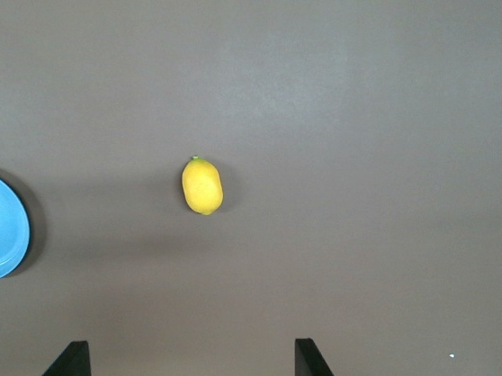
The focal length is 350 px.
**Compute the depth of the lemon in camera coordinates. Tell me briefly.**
Roughly 524 millimeters from the viewpoint.

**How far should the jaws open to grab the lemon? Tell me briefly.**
Maybe 56 millimeters.

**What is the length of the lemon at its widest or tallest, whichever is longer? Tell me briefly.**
Best guess, 95 millimeters.

